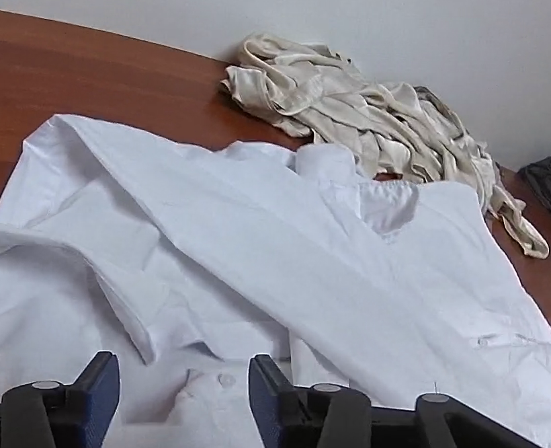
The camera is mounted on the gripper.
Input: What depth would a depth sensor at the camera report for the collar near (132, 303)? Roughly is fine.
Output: 28 cm.
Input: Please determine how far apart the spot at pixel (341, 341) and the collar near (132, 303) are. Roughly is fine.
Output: 16 cm.
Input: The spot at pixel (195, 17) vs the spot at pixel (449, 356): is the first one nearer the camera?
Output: No.
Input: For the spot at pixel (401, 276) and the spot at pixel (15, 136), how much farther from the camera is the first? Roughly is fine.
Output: 6 cm.
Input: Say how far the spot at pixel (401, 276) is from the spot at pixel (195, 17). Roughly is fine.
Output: 50 cm.
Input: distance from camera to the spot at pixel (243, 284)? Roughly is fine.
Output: 36 cm.
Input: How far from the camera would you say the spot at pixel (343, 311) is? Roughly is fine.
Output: 39 cm.
